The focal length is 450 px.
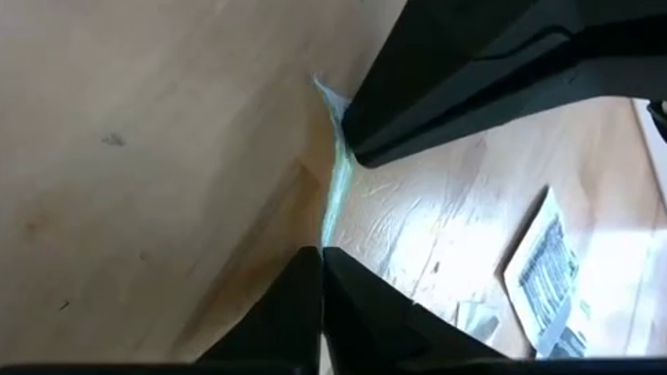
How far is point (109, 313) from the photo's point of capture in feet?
0.256

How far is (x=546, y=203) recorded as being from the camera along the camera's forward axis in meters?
0.202

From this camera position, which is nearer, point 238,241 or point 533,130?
point 238,241

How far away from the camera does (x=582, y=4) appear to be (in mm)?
86

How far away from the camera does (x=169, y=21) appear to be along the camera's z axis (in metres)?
0.086

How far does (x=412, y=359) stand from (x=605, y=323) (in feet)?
0.820

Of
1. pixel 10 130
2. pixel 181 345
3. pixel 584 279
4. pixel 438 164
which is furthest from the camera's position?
pixel 584 279

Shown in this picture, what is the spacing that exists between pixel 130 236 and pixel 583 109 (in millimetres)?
227

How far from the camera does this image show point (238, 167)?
97 millimetres

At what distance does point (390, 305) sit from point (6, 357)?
0.206 ft

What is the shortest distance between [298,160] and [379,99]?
24 millimetres

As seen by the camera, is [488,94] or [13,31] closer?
[13,31]

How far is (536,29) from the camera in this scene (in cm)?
9.0

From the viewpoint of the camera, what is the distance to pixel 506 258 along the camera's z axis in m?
0.182

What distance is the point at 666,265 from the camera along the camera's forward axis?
1.141 feet

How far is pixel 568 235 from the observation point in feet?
0.729

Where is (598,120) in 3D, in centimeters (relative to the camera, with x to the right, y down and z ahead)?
(13.8, -3.5, 25.0)

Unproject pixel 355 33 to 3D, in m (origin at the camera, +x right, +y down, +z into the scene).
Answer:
(0.006, -0.041, 0.122)

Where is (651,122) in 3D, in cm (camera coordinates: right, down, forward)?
(19.4, -4.0, 29.5)

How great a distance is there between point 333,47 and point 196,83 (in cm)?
4.1

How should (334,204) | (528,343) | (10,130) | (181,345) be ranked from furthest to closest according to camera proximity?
(528,343)
(334,204)
(181,345)
(10,130)

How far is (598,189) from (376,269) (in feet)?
0.582

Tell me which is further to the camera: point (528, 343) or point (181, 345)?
point (528, 343)
